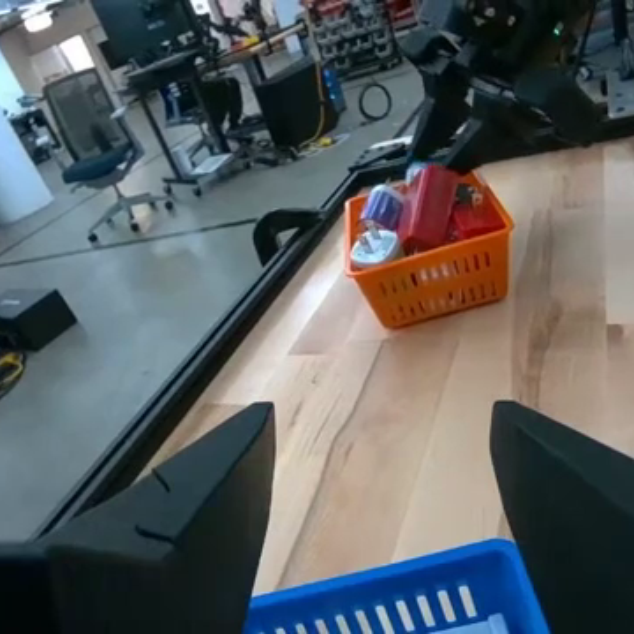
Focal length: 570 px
Which way should I jog the tool to line it up with the blue basket @ (409, 597), left or right? Answer: right
Give the vertical distance between the gripper's pointing direction and the blue basket @ (409, 597) in the hand-mounted camera view. [centimeters] No need to be exact. Answer: down: 9
In the approach direction, what's the distance between the fingertips and the blue basket @ (409, 597)? [centimeters] No need to be exact. Answer: 5
